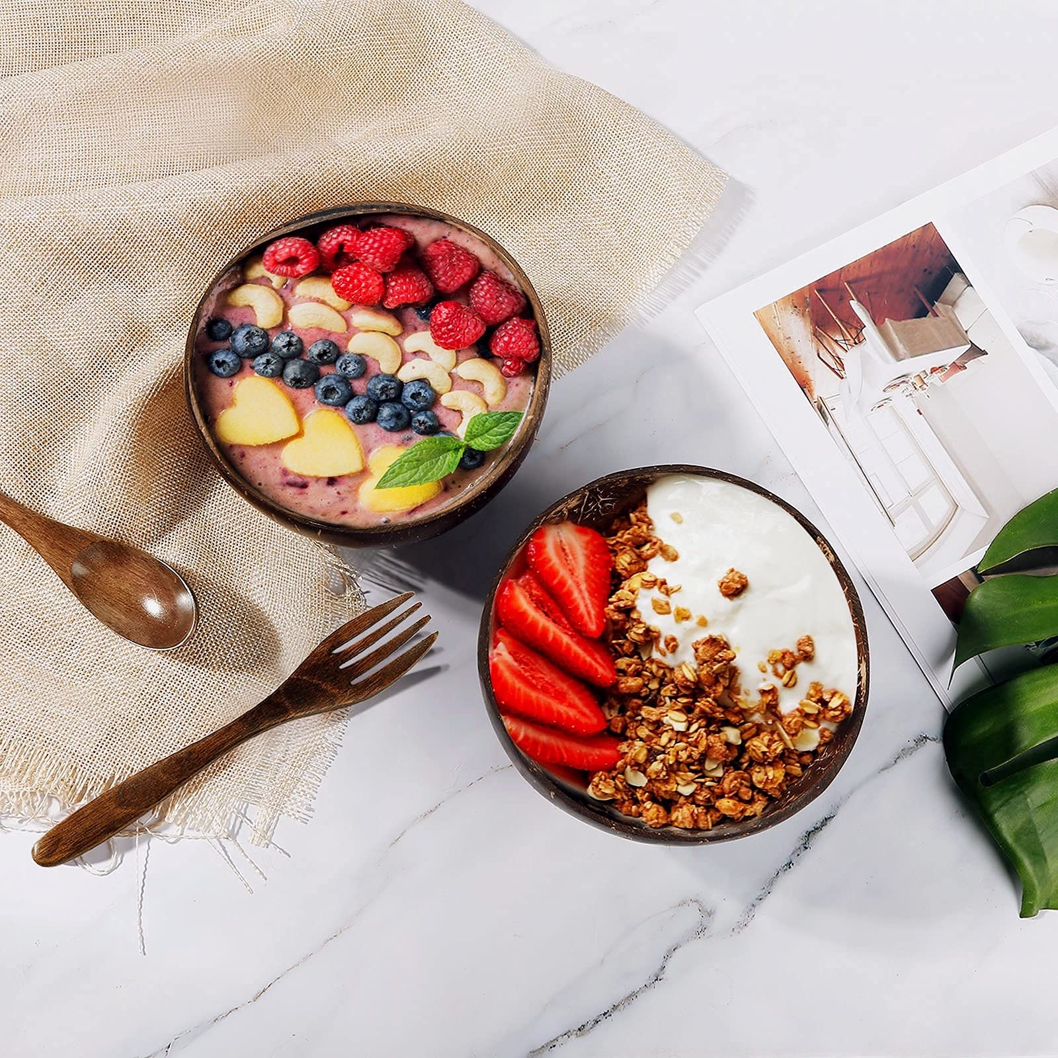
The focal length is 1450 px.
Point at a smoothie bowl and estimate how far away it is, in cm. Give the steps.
Location: (675, 656)
Opposite edges: (497, 580), (856, 735)
Apparent size = sqrt((856 - 497)^2 + (735 - 580)^2) = 391 px
Physical size: about 13.9 cm
Distance from the camera = focal length * physical size / apparent size = 1450 * 13.9 / 391 = 51.5 cm
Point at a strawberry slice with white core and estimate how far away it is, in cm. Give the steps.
Location: (563, 746)
Opposite edges: (507, 732), (620, 759)
Apparent size = sqrt((620 - 507)^2 + (759 - 732)^2) = 116 px
Physical size: about 4.1 cm
Distance from the camera = focal length * physical size / apparent size = 1450 * 4.1 / 116 = 51.2 cm
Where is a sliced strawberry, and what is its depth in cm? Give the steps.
Location: (553, 637)
Opposite edges: (497, 597), (615, 682)
Apparent size = sqrt((615 - 497)^2 + (682 - 597)^2) = 145 px
Physical size: about 5.2 cm
Distance from the camera = focal length * physical size / apparent size = 1450 * 5.2 / 145 = 52.0 cm
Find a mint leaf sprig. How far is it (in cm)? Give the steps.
Location: (449, 449)
Opposite edges: (375, 487), (523, 414)
Apparent size = sqrt((523 - 375)^2 + (487 - 414)^2) = 165 px
Physical size: about 5.8 cm
Distance from the camera = focal length * physical size / apparent size = 1450 * 5.8 / 165 = 51.0 cm
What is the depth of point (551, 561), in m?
0.53
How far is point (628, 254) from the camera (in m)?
0.60
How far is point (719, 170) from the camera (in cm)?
60.7
